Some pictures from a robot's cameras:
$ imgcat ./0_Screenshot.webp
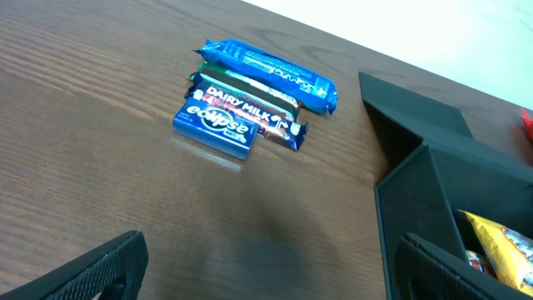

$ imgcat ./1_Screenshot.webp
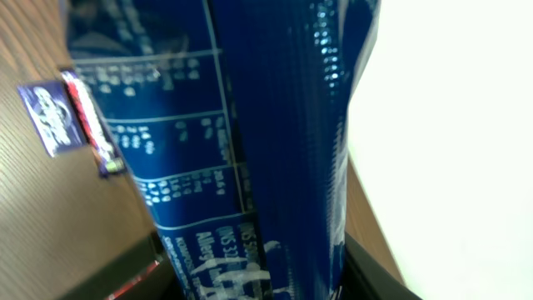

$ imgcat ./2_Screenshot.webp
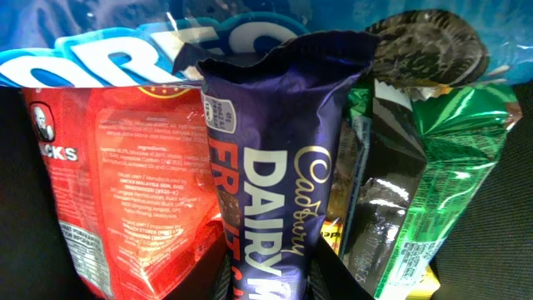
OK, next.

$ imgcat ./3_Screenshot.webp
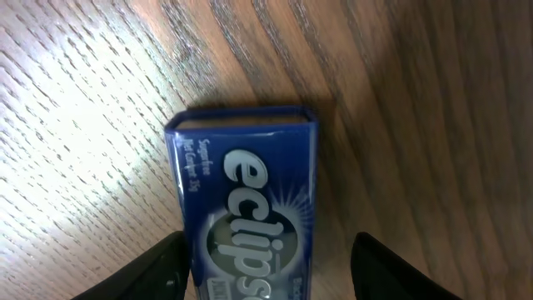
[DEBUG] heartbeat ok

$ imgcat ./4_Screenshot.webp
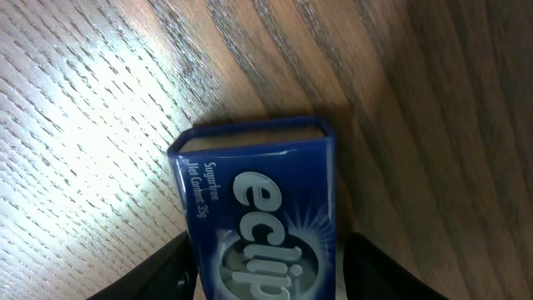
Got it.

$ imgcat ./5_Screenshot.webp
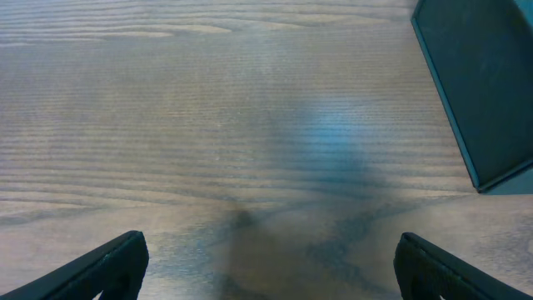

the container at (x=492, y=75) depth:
0.170 m.
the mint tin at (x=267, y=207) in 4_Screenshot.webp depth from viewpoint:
0.064 m.
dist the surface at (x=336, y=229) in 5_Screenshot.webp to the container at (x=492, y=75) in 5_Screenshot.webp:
0.139 m.
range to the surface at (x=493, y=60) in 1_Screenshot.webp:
0.290 m.
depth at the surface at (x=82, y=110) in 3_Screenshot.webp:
0.083 m.
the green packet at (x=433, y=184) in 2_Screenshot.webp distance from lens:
0.060 m.
